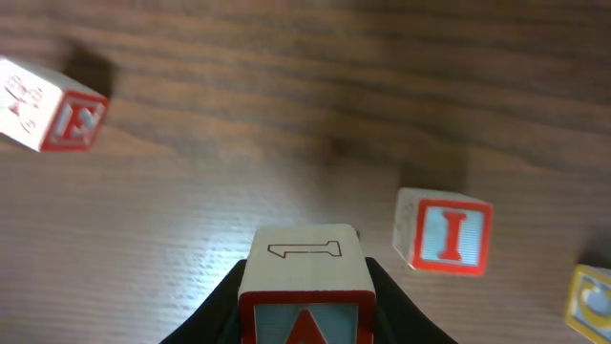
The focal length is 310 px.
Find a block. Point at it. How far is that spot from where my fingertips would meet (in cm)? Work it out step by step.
Where the fingertips would meet: at (301, 284), depth ≈ 9.5 cm
Block: at (306, 297), depth ≈ 6.6 cm
Ahead = object depth − fingertip depth = 6.6 − 9.5 = -2.9 cm
Right of the fingertips ≈ 0.1 cm
Down from the fingertips ≈ -0.8 cm
Distance = √(ahead² + right² + down²) = √((-2.9)² + 0.1² + (-0.8)²) = 3.0 cm
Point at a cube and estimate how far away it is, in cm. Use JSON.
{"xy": [52, 108], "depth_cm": 12.9}
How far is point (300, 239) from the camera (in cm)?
8.6
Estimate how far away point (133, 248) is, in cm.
16.3
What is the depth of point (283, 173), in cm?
15.7
